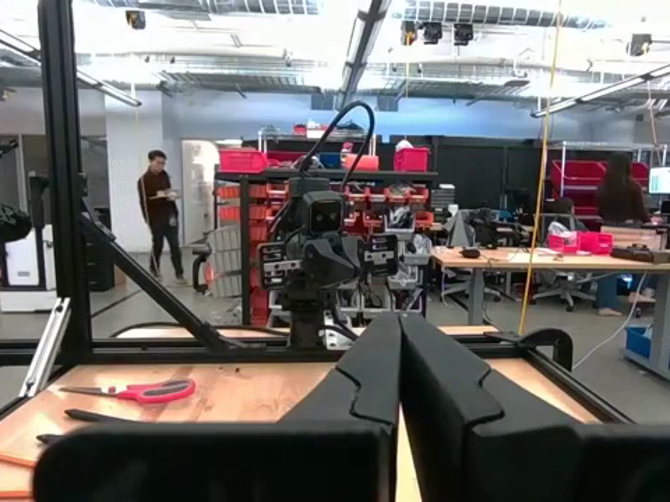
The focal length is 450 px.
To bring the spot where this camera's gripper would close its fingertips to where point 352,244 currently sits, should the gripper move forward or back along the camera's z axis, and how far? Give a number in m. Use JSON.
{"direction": "forward", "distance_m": 0.475}

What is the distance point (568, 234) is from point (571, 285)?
1.635m

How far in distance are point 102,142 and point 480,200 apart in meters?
4.123

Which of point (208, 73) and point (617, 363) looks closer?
point (617, 363)

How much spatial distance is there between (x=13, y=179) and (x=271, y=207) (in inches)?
112.13

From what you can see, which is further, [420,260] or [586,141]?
[586,141]

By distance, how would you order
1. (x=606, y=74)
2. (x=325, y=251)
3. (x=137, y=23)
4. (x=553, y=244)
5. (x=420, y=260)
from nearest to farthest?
(x=325, y=251) < (x=420, y=260) < (x=553, y=244) < (x=137, y=23) < (x=606, y=74)

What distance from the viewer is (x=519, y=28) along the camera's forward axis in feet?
13.416

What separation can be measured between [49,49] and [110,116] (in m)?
4.994

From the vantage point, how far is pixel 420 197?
2341 millimetres

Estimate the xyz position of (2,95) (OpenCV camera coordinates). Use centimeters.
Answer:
(-331.6, -155.1, 454.4)

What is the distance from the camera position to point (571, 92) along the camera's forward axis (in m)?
4.778

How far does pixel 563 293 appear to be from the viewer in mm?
4027

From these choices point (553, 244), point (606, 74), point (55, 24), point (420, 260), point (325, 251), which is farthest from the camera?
point (606, 74)

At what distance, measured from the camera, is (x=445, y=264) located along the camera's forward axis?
232.8cm

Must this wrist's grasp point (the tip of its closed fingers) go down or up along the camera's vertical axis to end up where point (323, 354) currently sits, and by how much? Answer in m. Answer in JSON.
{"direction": "down", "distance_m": 0.149}

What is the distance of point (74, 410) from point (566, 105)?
5.395 meters

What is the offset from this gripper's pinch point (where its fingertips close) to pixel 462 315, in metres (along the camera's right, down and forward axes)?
(1.006, 0.499, 3.436)

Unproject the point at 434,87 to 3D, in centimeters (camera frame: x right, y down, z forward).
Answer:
(109.0, -178.6, 484.7)

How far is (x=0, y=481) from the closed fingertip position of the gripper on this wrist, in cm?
49.5

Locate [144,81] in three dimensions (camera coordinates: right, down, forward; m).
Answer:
(-2.045, -1.823, 4.871)

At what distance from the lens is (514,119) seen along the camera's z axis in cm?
492.5

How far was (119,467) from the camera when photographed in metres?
0.035

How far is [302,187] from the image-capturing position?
2.051 ft

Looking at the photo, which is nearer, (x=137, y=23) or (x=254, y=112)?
(x=137, y=23)

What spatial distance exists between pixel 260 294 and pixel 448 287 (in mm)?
2013

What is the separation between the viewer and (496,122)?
4.929m
